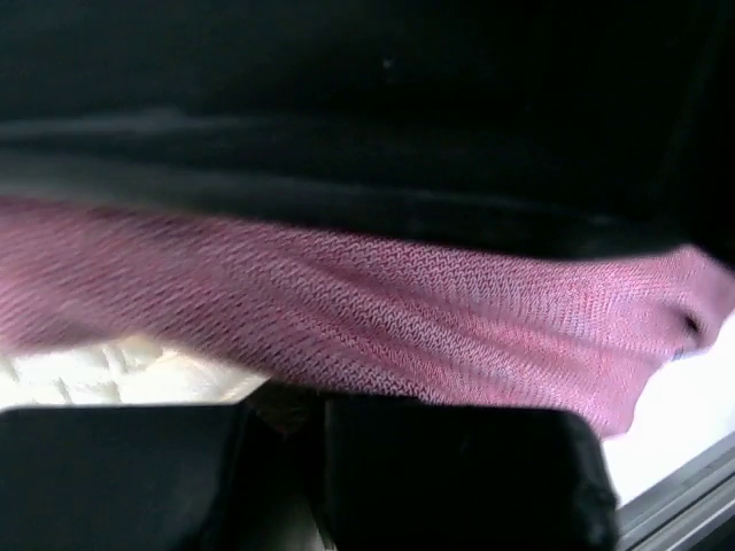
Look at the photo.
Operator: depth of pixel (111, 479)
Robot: About 0.030 m.
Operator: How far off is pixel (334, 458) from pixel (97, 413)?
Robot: About 0.019 m.
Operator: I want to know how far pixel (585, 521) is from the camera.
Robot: About 0.029 m.
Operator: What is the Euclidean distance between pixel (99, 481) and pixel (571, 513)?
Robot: About 0.031 m.
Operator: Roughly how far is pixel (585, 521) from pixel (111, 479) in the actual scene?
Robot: About 0.031 m.
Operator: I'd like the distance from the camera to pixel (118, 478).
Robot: About 0.030 m.
